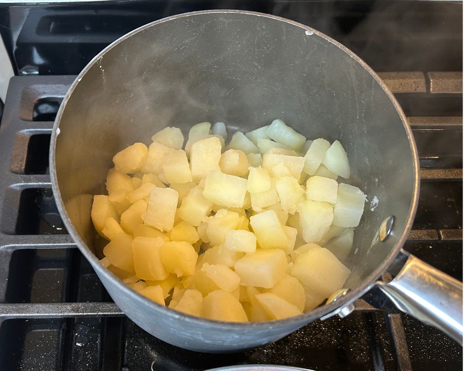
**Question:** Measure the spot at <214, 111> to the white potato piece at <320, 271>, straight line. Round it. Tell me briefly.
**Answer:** Roughly 15 cm in a straight line.

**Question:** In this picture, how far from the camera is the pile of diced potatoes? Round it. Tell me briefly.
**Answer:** 39 cm or so.

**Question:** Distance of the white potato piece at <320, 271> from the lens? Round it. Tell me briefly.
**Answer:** About 38 cm from the camera.

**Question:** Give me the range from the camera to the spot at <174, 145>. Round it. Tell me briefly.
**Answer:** It's about 45 cm away.

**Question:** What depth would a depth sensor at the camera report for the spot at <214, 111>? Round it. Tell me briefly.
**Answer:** Approximately 47 cm.

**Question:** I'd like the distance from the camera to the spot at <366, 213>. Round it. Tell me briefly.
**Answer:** Roughly 41 cm from the viewpoint.

